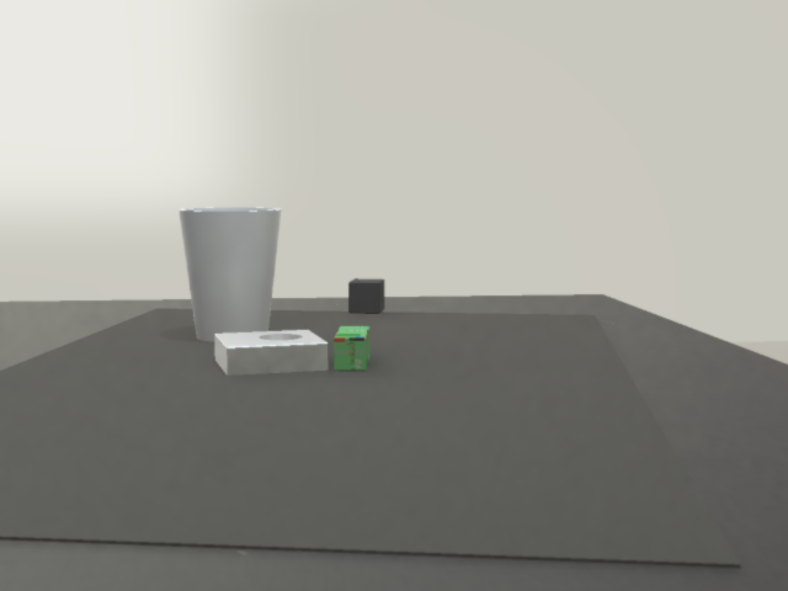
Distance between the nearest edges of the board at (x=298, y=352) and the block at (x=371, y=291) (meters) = 0.222
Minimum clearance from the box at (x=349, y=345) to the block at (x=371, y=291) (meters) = 0.226
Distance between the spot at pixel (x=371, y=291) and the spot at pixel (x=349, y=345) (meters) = 0.279
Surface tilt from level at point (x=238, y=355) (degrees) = 90
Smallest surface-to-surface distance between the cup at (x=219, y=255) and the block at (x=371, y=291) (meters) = 0.129
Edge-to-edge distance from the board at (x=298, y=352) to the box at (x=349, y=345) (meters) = 0.004
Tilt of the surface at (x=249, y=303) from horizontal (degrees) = 83
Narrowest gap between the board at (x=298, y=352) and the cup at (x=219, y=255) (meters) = 0.070
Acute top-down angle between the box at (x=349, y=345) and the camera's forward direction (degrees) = 1
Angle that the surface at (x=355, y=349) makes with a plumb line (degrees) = 0
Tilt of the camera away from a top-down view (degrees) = 83
